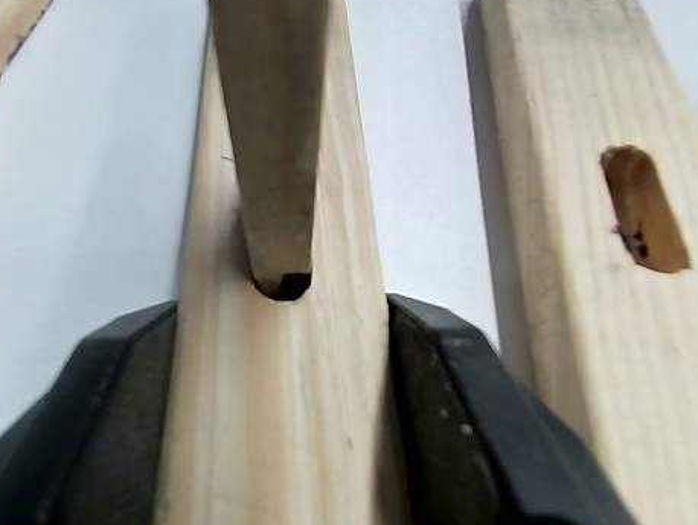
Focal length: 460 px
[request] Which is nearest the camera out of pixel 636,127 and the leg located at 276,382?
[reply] leg located at 276,382
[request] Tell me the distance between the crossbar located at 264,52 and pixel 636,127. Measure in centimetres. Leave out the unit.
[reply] 11.0
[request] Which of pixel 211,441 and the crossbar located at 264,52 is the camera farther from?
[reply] pixel 211,441
